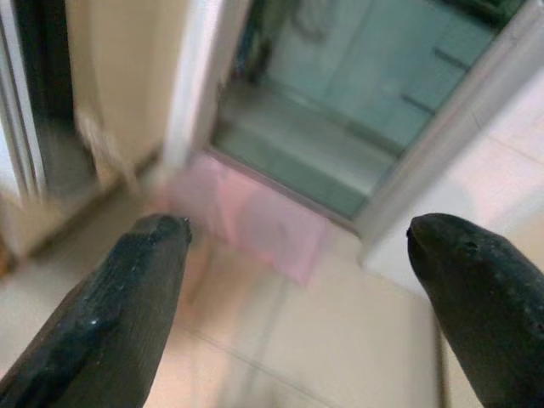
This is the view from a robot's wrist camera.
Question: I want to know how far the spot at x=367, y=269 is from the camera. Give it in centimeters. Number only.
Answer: 105.7

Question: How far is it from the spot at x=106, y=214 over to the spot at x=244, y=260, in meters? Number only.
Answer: 0.382

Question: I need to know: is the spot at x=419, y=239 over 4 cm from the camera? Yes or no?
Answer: yes

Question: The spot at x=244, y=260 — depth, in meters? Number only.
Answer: 0.947

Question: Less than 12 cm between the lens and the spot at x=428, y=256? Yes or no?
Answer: yes

